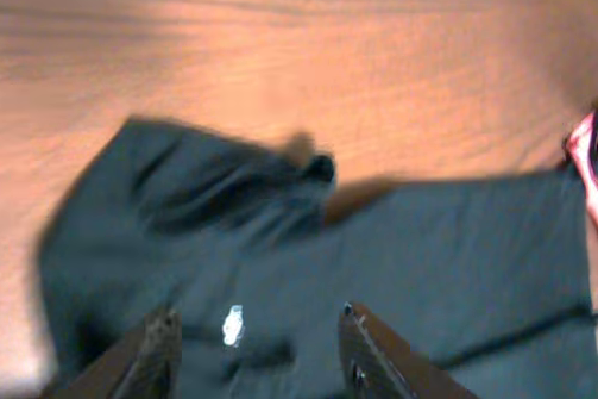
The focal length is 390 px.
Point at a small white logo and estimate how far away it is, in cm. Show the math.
Pixel: (232, 328)
Edges: (233, 306), (233, 345)
Apparent size = 345 − 306 = 39 px
Physical size ≈ 2.8 cm
Depth = focal length × physical size ÷ apparent size = 390 × 2.8 ÷ 39 = 28.0 cm
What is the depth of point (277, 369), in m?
0.291
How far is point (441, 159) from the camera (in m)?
0.370
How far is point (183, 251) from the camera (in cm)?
27.0
